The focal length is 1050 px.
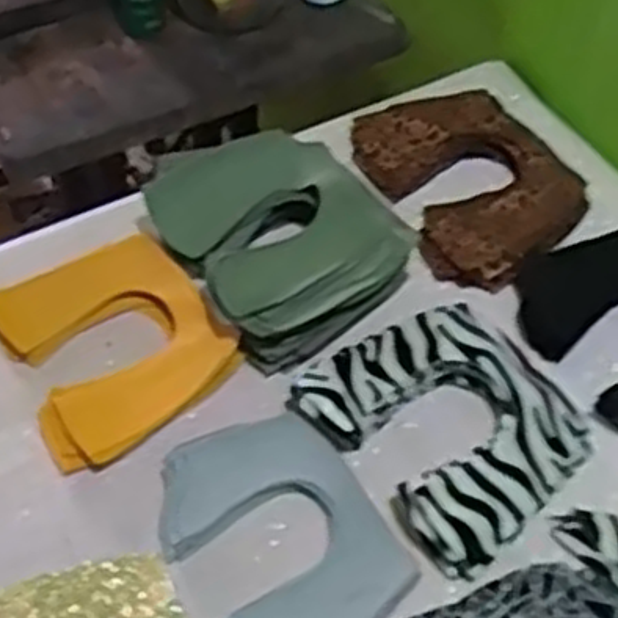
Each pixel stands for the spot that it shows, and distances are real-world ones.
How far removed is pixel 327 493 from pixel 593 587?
0.157m

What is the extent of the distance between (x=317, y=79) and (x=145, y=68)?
6.13 inches

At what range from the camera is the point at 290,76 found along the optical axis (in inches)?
36.05

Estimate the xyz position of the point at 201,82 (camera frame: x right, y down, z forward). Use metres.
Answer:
(-0.092, -0.195, 0.891)

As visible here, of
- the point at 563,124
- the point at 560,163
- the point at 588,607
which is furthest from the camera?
the point at 563,124

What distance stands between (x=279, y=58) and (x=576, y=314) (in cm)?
34.0

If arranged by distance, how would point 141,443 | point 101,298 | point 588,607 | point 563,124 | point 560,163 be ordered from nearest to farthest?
point 588,607, point 141,443, point 101,298, point 560,163, point 563,124

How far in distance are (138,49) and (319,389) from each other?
0.418 m

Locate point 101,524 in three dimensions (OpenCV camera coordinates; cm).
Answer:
(-12.4, 12.8, 63.6)

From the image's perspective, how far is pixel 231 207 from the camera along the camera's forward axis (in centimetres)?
74.2

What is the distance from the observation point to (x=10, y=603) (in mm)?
605

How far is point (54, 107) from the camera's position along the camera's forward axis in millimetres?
896

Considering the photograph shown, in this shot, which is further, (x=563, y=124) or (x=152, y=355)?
(x=563, y=124)

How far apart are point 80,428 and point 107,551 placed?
3.16 inches

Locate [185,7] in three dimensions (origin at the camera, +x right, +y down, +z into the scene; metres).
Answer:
(-0.111, -0.272, 0.925)

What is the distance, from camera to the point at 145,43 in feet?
3.055

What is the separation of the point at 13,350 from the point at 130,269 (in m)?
0.099

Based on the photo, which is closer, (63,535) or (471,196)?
(63,535)

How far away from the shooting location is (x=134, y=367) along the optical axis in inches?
27.53

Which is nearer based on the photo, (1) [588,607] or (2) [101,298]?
(1) [588,607]

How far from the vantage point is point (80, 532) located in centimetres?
63.4

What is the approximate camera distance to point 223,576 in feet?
2.036

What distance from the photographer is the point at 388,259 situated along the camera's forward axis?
71.2 centimetres
